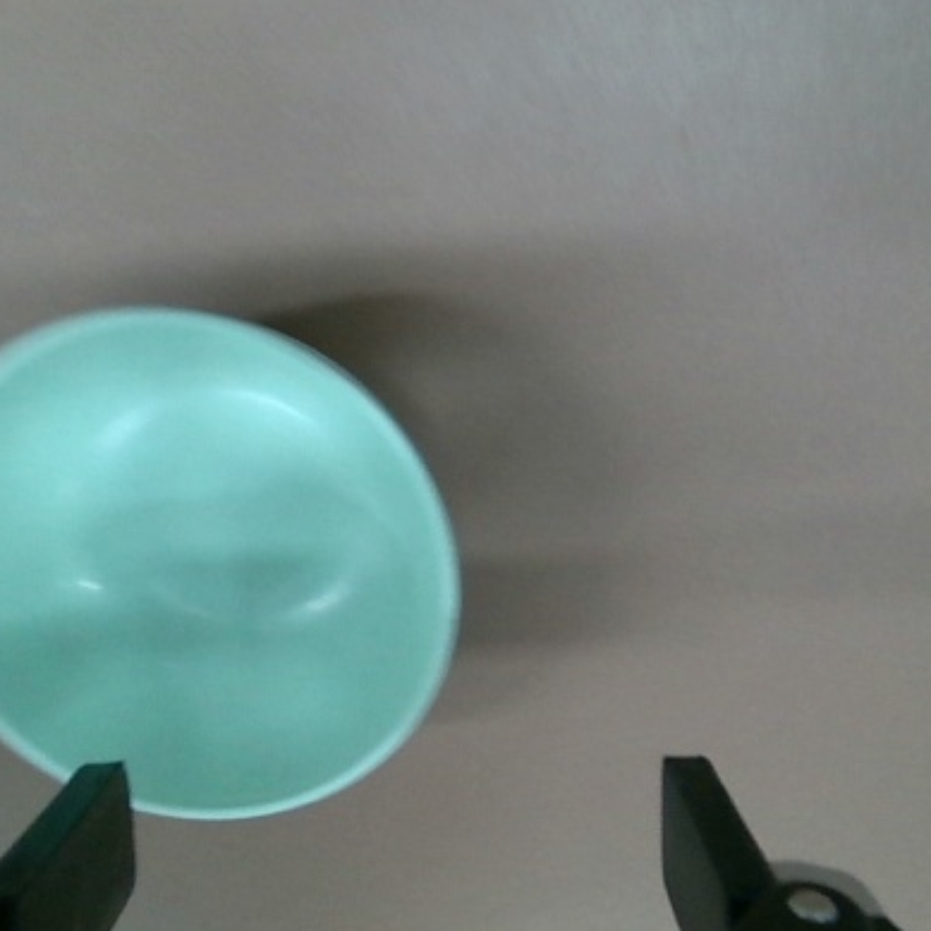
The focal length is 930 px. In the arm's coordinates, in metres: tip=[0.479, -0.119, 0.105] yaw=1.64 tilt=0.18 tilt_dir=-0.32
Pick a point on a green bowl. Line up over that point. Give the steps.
Green bowl: pixel (183, 563)
Spot straight below the gripper: (430, 609)
Offset right in the picture ≈ -0.074 m
Offset up in the picture ≈ -0.004 m
Picture right, in the arm's axes = (cos(yaw), sin(yaw)) = (cos(1.64), sin(1.64)) = (-0.069, 0.998)
Picture up, in the arm's axes = (-sin(yaw), cos(yaw)) = (-0.998, -0.069)
Move = offset right × picture right + offset up × picture up = -0.074 × (-0.069, 0.998) + (-0.004) × (-0.998, -0.069) = (0.009, -0.074) m
Goal = tip + move = (0.479, -0.119) + (0.009, -0.074) = (0.488, -0.193) m
Length of the move = √(0.009² + (-0.074)²) = 0.075 m
Lined up already (within 0.02 m)? 0.075 ≥ 0.02, so no
